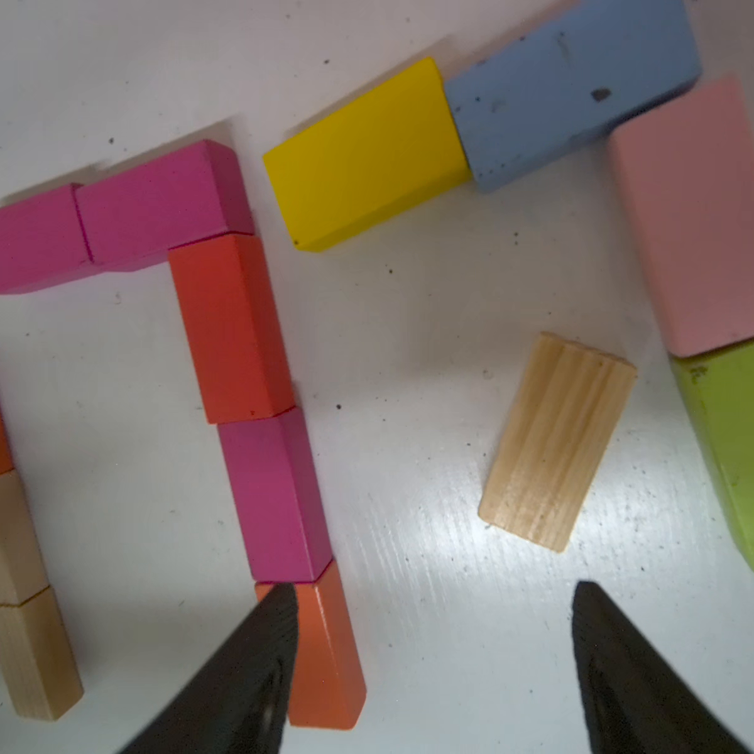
Operator: For the fingertips to meet the loose wooden block at (557,445), what sideways, vertical and forward/back shift is required in mm?
Robot: right by 40 mm, up by 10 mm, forward by 46 mm
Operator: What's the gripper-frame vertical offset between the gripper's line and the magenta bar at (110,222) in mm?
Robot: up by 65 mm
Operator: How far is the magenta bar at (110,222) in front of your fingers, counting only the gripper's forward direction in mm?
Robot: 98 mm
Operator: Estimate how far the magenta bar at (110,222) sits to the left or right of the gripper tips. Report lengths in mm.
Robot: left by 117 mm
